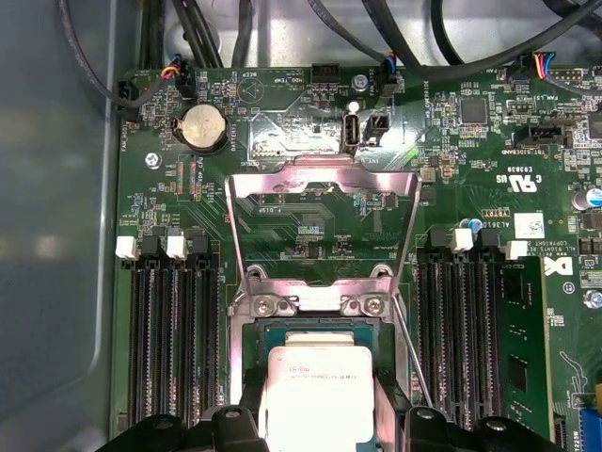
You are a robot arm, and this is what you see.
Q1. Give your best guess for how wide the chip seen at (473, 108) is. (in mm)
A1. 12 mm

